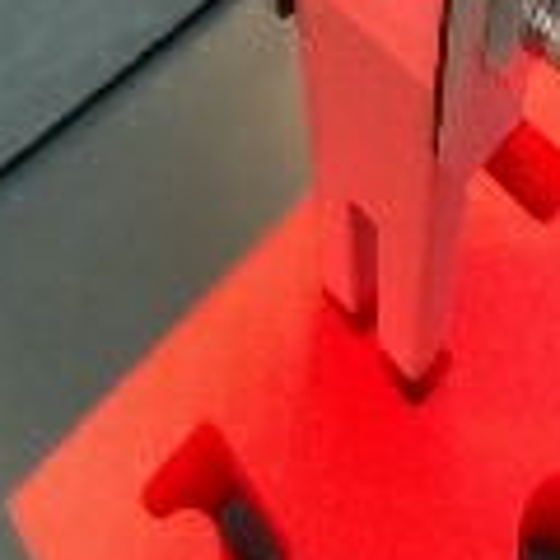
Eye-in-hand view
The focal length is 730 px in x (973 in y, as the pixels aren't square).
| the spot at pixel 455,371 z distance from camera | 0.221 m |
| estimated 3D distance, the spot at pixel 455,371 to the spot at pixel 319,58 | 0.100 m |
| the spot at pixel 557,431 depth estimate | 0.209 m |
| the spot at pixel 361,375 z-depth | 0.225 m |
| the spot at pixel 478,21 distance from viewpoint | 0.103 m |
| the spot at pixel 534,301 behind the spot at pixel 403,277 (depth) | 0.050 m |
| the spot at pixel 319,58 z distance from camera | 0.151 m |
